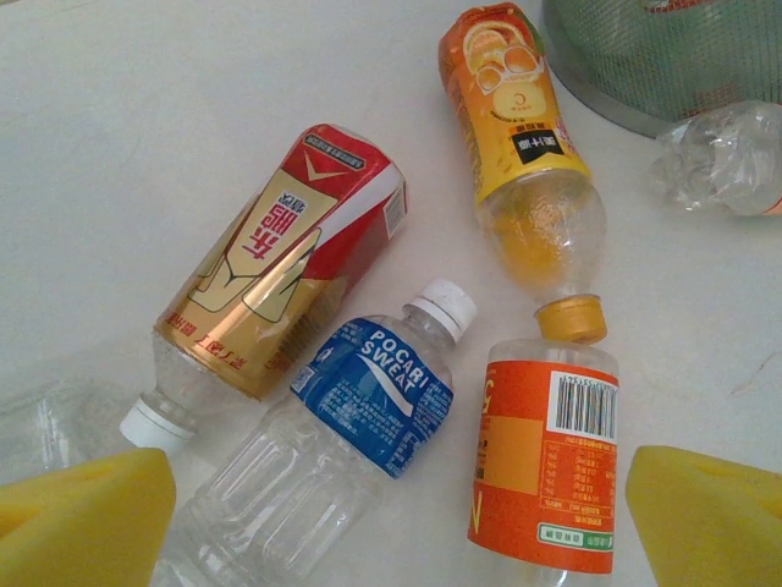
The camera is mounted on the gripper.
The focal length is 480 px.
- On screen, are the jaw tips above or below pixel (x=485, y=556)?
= above
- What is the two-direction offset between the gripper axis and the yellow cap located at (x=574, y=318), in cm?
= right by 8.3 and down by 3.6
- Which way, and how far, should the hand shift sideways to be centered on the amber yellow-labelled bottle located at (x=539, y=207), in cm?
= right by 6.9
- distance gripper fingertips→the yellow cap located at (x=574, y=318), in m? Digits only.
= 0.157
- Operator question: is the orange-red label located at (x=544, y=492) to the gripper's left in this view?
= no
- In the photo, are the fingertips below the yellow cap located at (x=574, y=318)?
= yes
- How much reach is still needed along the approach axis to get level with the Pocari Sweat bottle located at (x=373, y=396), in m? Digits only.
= 0.091
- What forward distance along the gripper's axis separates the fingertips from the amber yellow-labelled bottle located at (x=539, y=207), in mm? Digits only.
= 159
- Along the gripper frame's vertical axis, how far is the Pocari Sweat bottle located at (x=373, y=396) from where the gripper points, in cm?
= down by 5.2
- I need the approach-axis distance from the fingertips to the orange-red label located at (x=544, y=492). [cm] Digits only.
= 6.2
